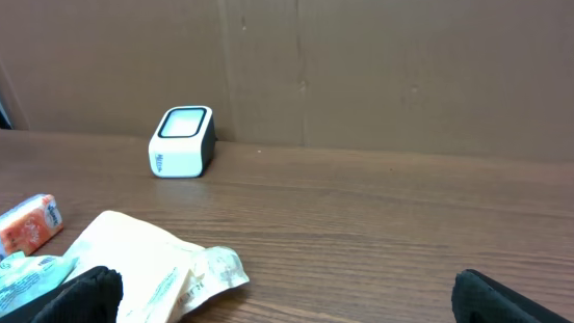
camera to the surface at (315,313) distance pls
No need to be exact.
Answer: Roughly 0.31 m.
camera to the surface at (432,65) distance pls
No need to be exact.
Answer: Roughly 0.53 m.
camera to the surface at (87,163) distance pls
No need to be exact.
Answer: Roughly 0.65 m.
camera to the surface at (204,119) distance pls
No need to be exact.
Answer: Roughly 0.59 m.
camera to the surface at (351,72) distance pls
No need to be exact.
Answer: Roughly 0.58 m.
